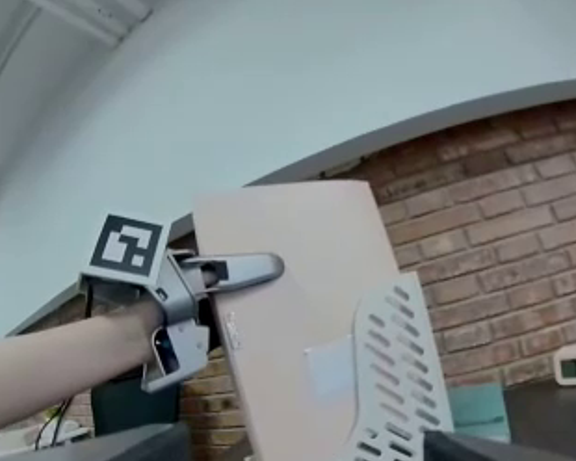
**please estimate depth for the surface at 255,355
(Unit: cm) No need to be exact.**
26 cm

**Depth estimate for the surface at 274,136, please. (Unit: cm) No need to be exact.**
76 cm

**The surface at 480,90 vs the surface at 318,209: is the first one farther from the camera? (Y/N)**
Y

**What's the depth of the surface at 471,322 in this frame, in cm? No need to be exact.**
56 cm

